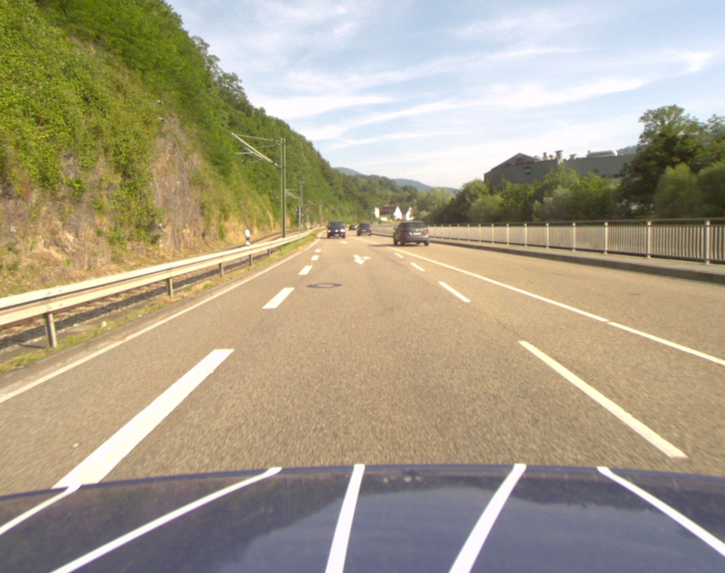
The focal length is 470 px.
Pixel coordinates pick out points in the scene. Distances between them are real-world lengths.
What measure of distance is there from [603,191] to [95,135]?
5430 centimetres

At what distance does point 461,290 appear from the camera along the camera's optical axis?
11.4 m

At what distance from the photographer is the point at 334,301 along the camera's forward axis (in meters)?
10.4

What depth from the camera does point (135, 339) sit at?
7.55 meters

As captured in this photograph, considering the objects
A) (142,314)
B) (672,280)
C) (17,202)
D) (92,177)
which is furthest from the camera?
(92,177)

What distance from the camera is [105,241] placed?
20.1m

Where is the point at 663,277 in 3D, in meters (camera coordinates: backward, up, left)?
(-11.84, 0.28, -7.44)

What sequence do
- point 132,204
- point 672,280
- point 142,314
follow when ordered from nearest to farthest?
point 142,314
point 672,280
point 132,204

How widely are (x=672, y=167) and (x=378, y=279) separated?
5107 centimetres

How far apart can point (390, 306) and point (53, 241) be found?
1366 centimetres

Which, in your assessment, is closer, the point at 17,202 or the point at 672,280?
the point at 672,280

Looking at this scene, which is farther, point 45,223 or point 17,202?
point 45,223

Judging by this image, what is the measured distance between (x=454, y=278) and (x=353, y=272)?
3.74 meters

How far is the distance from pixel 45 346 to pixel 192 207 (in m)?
28.4

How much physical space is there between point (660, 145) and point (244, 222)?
156 feet

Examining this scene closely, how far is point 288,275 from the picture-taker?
15.7m

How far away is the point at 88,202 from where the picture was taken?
1932cm

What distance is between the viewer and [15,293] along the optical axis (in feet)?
44.4

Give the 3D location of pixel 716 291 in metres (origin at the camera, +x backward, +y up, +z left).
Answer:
(-10.23, -0.06, -7.53)

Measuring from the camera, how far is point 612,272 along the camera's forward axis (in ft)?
45.7

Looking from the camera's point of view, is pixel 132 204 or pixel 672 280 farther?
pixel 132 204

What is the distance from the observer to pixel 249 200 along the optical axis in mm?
66596

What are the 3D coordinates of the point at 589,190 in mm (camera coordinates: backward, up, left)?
(-62248, 12904, -30104)
